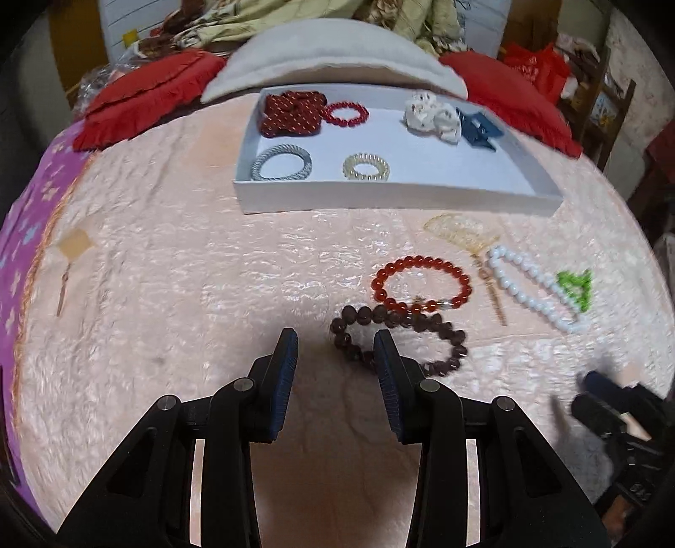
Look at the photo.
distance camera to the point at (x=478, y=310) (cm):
16.1
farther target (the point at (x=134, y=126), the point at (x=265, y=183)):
point at (x=134, y=126)
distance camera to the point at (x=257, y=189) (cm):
17.3
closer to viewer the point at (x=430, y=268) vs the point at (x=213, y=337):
point at (x=213, y=337)
